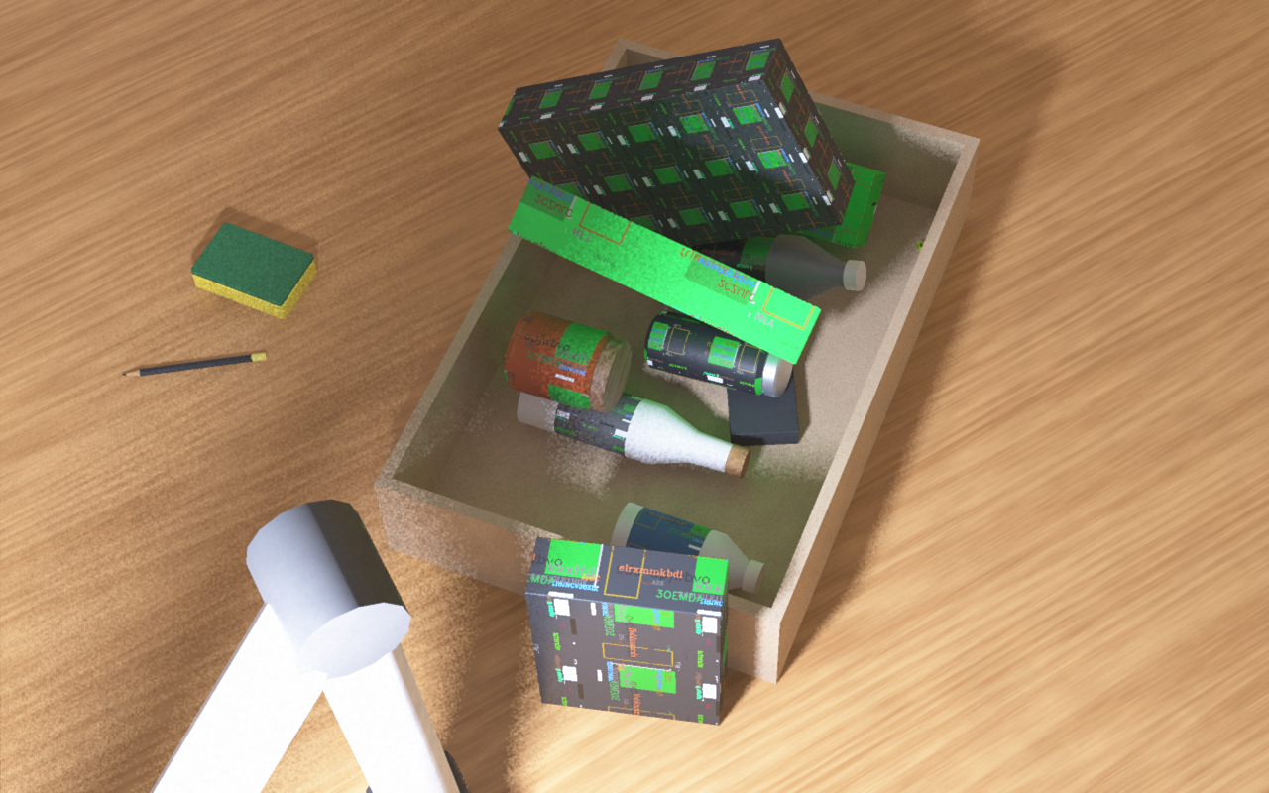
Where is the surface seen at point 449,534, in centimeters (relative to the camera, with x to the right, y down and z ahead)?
(-17.3, 13.0, 200.4)

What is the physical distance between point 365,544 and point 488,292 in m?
0.71

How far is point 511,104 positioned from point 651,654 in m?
0.59

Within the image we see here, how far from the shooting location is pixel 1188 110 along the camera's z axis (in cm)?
236.2

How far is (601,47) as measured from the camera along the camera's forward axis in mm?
2440

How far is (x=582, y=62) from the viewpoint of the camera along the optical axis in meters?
2.43

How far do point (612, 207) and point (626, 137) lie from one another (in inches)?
4.11

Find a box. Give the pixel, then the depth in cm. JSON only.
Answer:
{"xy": [663, 270], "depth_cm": 190.3}

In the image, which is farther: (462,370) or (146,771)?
(462,370)

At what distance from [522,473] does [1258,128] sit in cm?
90.6

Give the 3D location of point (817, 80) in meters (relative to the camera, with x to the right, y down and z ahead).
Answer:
(0.206, -0.355, 2.402)

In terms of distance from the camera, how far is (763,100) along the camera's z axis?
197.2 cm

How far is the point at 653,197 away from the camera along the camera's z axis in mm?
2117

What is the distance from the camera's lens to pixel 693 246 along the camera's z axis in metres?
2.17

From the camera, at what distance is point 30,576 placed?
207.5 centimetres

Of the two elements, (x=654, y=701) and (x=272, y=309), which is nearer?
(x=654, y=701)

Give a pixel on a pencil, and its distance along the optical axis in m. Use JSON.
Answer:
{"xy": [198, 365], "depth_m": 2.200}

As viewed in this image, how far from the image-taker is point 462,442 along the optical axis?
84.38 inches
